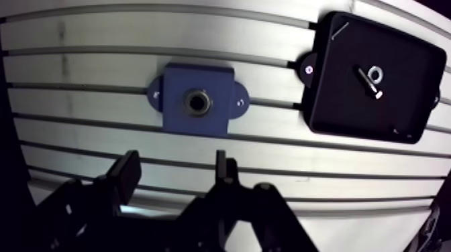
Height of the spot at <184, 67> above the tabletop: 19 mm
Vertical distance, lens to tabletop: 286 mm
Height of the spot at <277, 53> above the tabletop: 0 mm
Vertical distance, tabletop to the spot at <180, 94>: 24 mm
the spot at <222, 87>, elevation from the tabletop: 25 mm
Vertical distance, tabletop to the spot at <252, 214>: 196 mm
